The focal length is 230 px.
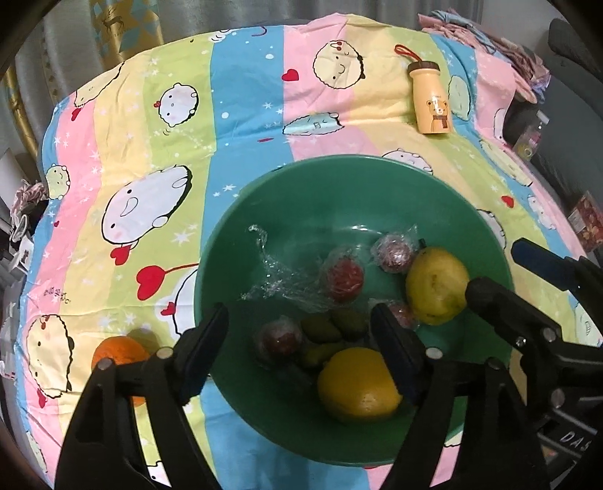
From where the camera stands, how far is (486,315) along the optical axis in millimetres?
77

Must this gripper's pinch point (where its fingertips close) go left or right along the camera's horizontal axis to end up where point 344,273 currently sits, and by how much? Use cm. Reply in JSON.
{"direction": "right", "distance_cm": 3.2}

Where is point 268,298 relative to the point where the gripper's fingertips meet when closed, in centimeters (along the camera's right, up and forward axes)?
(-2.5, -0.4, 3.8)

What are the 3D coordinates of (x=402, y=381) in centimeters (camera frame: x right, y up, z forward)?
(3.7, -4.9, 6.8)

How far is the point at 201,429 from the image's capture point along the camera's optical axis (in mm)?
128

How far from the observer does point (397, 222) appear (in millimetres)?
200

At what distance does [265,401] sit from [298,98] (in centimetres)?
39.3

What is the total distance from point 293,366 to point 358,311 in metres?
0.066

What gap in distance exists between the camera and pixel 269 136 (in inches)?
13.82

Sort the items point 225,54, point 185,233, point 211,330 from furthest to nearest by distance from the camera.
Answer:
point 225,54 > point 185,233 > point 211,330

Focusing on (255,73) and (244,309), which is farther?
(255,73)

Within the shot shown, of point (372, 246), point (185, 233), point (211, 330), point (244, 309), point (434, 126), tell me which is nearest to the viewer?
point (211, 330)

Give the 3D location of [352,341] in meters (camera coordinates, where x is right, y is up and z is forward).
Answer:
(0.037, -0.072, 0.162)

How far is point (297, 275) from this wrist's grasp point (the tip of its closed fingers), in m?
0.034

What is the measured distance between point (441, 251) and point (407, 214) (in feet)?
0.158

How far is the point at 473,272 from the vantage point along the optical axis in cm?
14.6

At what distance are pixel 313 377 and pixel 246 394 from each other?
0.206 feet

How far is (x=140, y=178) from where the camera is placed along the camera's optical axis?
307 millimetres

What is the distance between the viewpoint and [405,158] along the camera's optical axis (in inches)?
11.52

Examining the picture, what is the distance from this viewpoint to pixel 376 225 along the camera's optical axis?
20.8cm

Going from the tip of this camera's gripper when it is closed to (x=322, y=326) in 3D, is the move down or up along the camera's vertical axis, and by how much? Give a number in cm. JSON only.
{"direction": "down", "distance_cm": 2.5}

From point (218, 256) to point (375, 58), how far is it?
1.370 feet

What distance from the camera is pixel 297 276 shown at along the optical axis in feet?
0.529

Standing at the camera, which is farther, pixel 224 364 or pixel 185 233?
pixel 185 233

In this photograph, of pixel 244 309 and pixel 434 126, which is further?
pixel 434 126

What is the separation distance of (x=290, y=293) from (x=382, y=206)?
11.0 cm

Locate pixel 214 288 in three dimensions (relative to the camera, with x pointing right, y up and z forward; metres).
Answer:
(-0.052, -0.025, 0.129)
